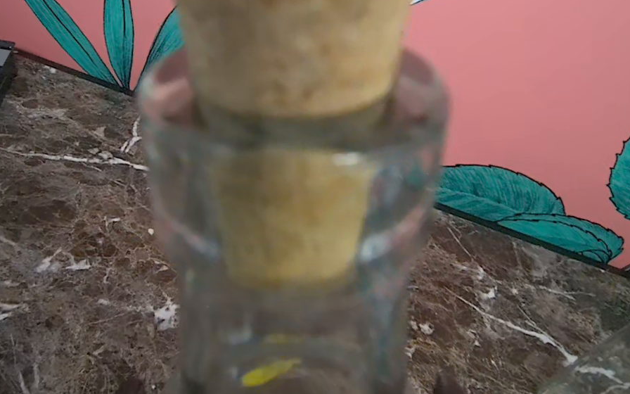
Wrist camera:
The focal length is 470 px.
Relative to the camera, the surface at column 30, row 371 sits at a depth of 36.8 cm.
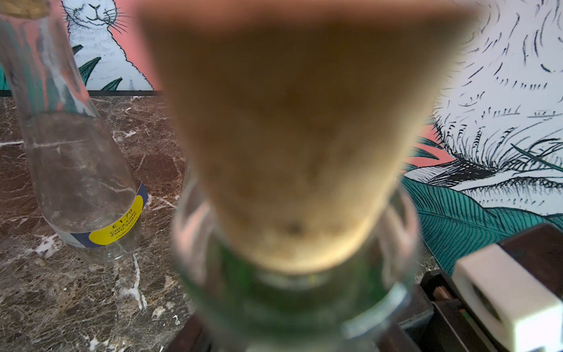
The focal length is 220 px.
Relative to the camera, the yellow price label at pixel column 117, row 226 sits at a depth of 23.4 cm.
